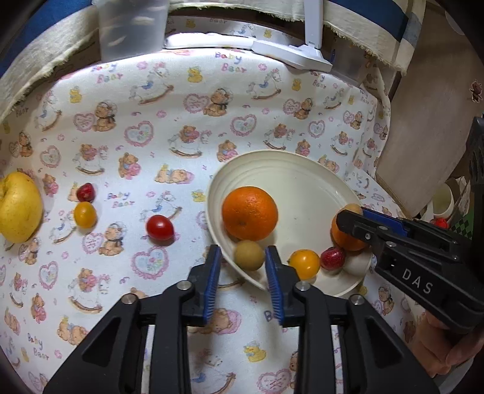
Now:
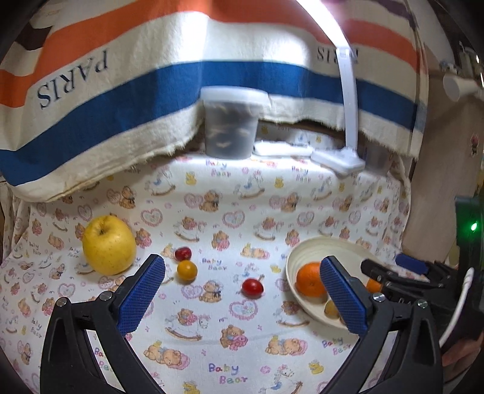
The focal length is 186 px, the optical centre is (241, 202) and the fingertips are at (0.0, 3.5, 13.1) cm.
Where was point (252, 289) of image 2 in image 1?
[159, 231]
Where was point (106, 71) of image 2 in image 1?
out of view
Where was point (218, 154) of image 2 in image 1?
[112, 56]
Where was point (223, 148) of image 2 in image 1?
[116, 46]
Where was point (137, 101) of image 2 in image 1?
out of view
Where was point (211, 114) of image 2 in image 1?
[102, 12]
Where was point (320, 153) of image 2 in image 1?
[266, 42]
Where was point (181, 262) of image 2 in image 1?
[78, 206]
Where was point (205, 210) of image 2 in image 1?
[101, 130]
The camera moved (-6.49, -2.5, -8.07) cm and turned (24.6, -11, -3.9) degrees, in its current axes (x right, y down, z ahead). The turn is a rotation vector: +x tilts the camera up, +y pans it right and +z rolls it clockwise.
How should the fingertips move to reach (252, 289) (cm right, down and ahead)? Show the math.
Same point in image 1: (159, 231)
Lens distortion: too large to triangulate
Depth by eye ~ 22.2 cm
Right of the camera ~ 1.5 cm
Down from the camera ~ 11.2 cm
From the fingertips = (right, down, depth) - fingertips = (1.5, 11.2, 22.2) - (0.0, 3.5, 13.1) = (1.5, 7.7, 9.1) cm
Between the fingers? no
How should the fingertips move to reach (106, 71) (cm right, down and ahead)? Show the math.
Same point in image 1: out of view, so can't triangulate
Depth by eye ~ 14.2 cm
Right of the camera ~ -16.8 cm
Down from the camera ~ -16.4 cm
From the fingertips = (right, down, depth) - fingertips = (-16.8, -16.4, 14.2) - (0.0, 3.5, 13.1) = (-16.8, -19.9, 1.1) cm
Between the fingers? no
